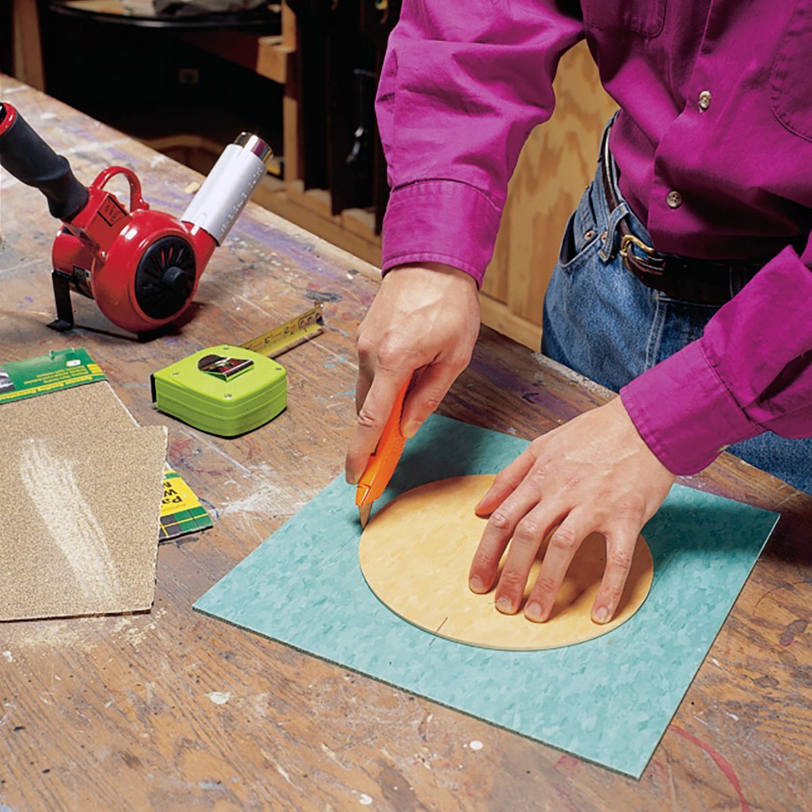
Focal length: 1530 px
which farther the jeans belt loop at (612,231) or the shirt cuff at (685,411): the jeans belt loop
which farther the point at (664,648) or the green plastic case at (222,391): the green plastic case at (222,391)
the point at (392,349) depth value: 1072 millimeters
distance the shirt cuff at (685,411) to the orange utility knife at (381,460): 215 millimeters
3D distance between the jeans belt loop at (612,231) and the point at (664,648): 406 millimeters
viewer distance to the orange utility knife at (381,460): 1076 millimeters
